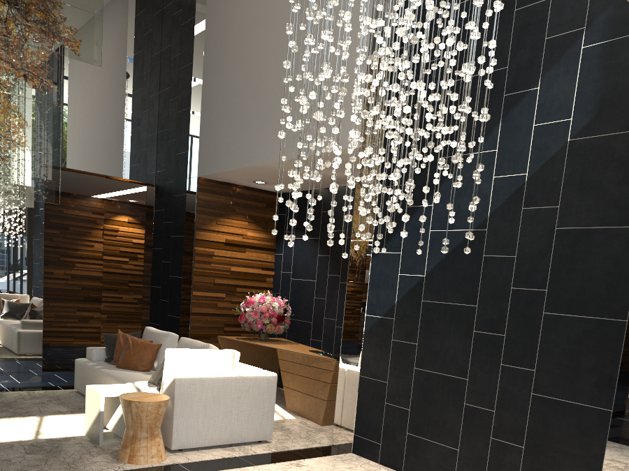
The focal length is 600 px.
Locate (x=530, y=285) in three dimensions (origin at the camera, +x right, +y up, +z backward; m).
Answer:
(1.48, -0.33, -4.17)

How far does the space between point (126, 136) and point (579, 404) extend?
24.3 feet

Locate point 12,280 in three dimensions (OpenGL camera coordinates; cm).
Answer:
(-401, -60, -816)

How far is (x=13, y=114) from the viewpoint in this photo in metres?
7.47

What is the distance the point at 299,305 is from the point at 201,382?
11.4 ft

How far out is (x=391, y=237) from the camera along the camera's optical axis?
17.4 feet

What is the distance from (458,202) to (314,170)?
1460 mm

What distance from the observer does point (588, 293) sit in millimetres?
3831

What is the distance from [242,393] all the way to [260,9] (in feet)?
14.4

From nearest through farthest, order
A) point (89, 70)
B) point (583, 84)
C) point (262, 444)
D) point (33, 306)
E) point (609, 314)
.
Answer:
point (609, 314), point (583, 84), point (262, 444), point (33, 306), point (89, 70)

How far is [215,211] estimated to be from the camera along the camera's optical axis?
8.48m

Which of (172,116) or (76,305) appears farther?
(76,305)

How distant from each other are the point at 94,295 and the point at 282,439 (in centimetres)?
722

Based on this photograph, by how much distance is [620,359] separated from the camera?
11.8ft

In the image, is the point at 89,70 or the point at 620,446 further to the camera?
the point at 89,70

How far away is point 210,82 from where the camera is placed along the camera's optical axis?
826cm

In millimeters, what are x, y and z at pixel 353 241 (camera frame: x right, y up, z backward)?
(358, -64, -5707)

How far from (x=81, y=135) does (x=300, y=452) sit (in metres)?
5.72

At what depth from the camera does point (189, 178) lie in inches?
336

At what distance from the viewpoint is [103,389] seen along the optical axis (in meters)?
5.12

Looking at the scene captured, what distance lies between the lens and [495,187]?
4534 millimetres

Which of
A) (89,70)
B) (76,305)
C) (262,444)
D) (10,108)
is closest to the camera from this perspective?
(262,444)

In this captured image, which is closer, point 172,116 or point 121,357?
point 121,357
